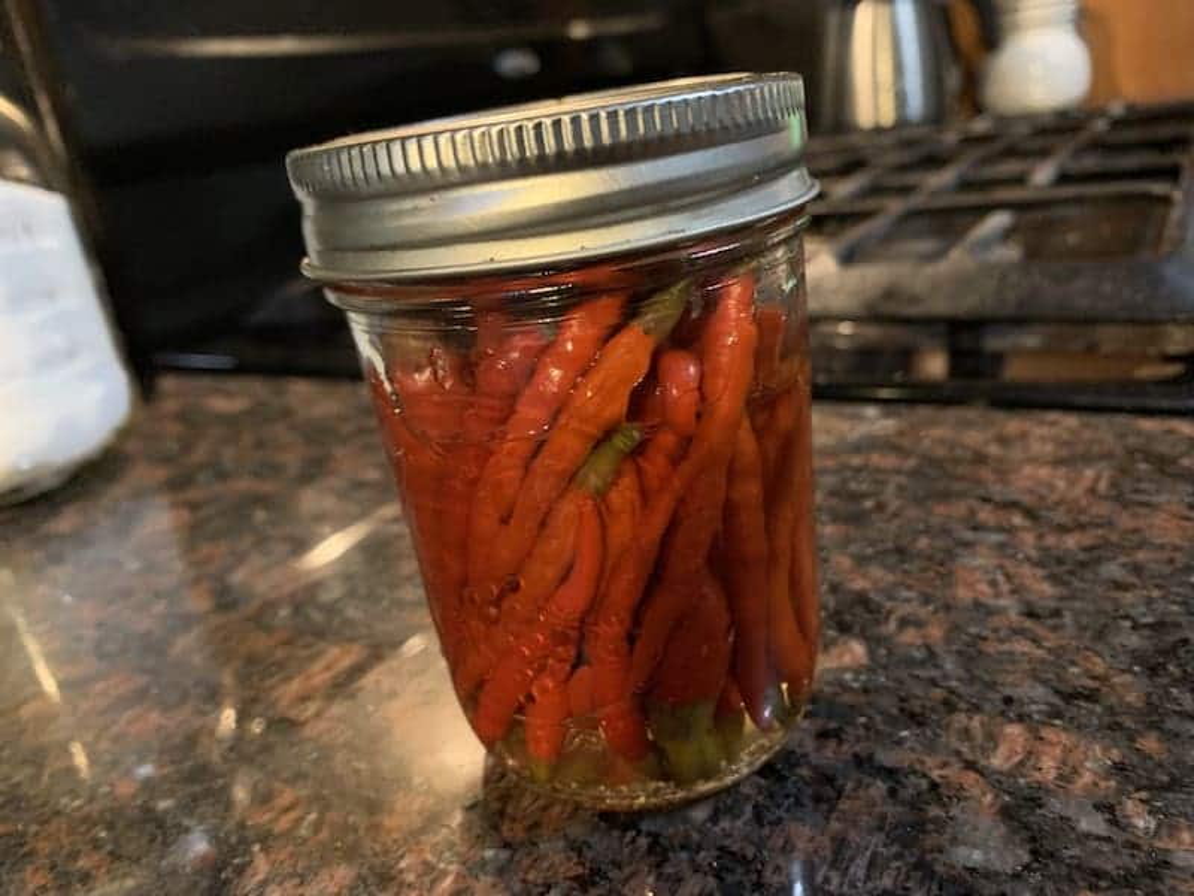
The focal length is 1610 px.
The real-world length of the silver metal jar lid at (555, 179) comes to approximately 6.8 cm.
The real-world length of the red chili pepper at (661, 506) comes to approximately 6.8 cm.
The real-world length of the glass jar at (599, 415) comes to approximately 10.2 cm.
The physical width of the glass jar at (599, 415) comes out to 6.1 cm.
